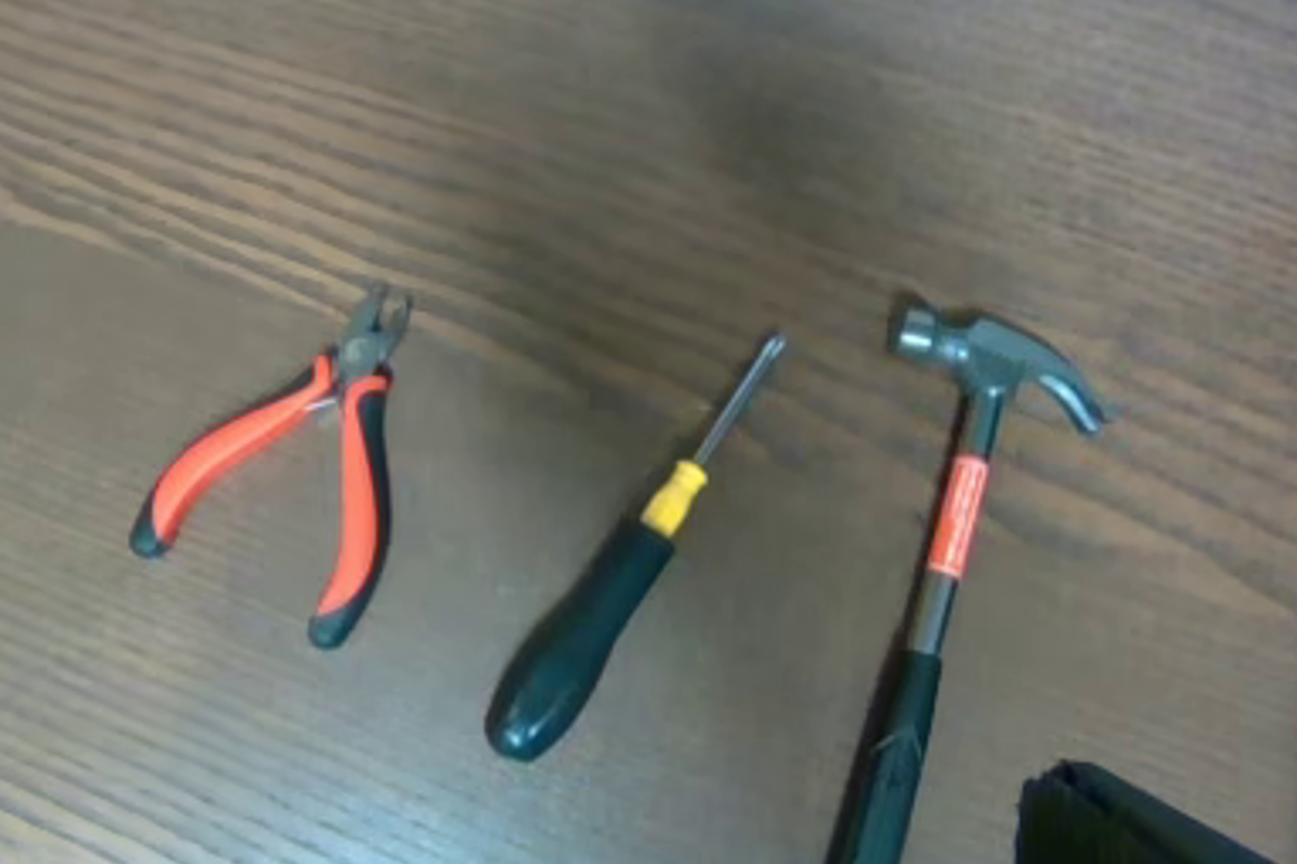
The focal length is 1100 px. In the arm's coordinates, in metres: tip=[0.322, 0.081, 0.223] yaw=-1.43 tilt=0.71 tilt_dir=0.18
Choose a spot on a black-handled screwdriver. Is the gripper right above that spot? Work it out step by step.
Black-handled screwdriver: at (553, 675)
Going straight down, the gripper lands at: (507, 744)
Gap right in the image: about 0.013 m
Gap up in the image: about 0.018 m
Image right, in the arm's axes = (cos(yaw), sin(yaw)) = (cos(-1.43), sin(-1.43)) = (0.140, -0.990)
Image up, in the arm's axes = (-sin(yaw), cos(yaw)) = (0.990, 0.140)
Move = gap right * image right + gap up * image up = 0.013 * (0.140, -0.990) + 0.018 * (0.990, 0.140) = (0.020, -0.010) m
Target = tip + move = (0.322, 0.081) + (0.020, -0.010) = (0.342, 0.071) m
Length of the move = sqrt(0.020^2 + (-0.010)^2) = 0.022 m
Lined up (within 0.02 m)? 0.022 >= 0.02, so no
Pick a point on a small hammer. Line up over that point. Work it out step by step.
Small hammer: at (997, 357)
Going straight down, the gripper lands at: (507, 744)
Gap right in the image: about 0.148 m
Gap up in the image: about 0.112 m
Image right, in the arm's axes = (cos(yaw), sin(yaw)) = (cos(-1.43), sin(-1.43)) = (0.140, -0.990)
Image up, in the arm's axes = (-sin(yaw), cos(yaw)) = (0.990, 0.140)
Move = gap right * image right + gap up * image up = 0.148 * (0.140, -0.990) + 0.112 * (0.990, 0.140) = (0.132, -0.131) m
Target = tip + move = (0.322, 0.081) + (0.132, -0.131) = (0.454, -0.050) m
Length of the move = sqrt(0.132^2 + (-0.131)^2) = 0.186 m
Lined up already (within 0.02 m)? 0.186 >= 0.02, so no
